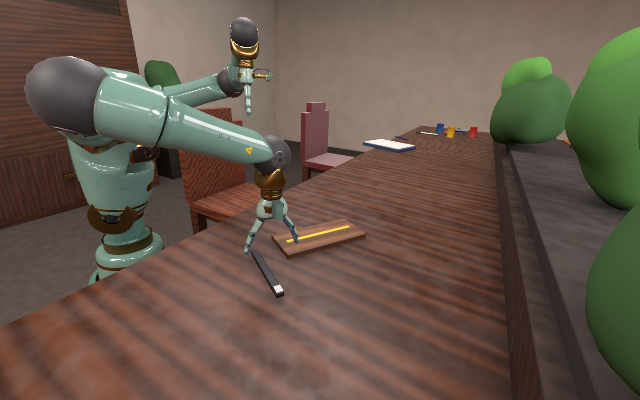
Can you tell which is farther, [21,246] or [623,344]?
[21,246]

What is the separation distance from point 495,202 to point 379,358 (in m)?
0.837

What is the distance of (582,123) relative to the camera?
2.096 ft

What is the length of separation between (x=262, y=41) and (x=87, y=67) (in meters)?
5.769

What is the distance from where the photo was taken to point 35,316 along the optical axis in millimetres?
449

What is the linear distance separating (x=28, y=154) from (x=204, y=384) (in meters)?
2.863

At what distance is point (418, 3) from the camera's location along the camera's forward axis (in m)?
4.200

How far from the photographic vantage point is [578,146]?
67.5 centimetres

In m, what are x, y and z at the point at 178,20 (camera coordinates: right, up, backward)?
(-1.934, 2.453, -3.840)

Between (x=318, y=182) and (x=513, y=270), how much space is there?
28.85 inches

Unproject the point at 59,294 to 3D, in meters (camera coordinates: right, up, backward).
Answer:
(-1.436, -0.521, -1.549)

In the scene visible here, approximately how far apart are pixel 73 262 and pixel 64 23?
6.146 ft

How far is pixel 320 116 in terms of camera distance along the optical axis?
2.641 m

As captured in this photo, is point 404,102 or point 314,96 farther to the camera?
point 314,96

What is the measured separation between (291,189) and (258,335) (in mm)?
652

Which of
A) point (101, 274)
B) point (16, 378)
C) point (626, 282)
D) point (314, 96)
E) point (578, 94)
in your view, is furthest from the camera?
point (314, 96)

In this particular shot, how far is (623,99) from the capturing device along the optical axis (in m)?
0.575

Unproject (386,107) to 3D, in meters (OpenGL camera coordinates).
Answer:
(1.159, 1.612, -4.896)

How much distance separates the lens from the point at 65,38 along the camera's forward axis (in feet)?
7.303

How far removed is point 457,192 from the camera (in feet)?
3.564

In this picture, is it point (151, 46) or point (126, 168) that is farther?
point (151, 46)

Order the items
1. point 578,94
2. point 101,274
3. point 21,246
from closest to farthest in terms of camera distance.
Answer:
point 578,94 < point 101,274 < point 21,246

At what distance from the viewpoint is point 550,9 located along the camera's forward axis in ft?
11.616
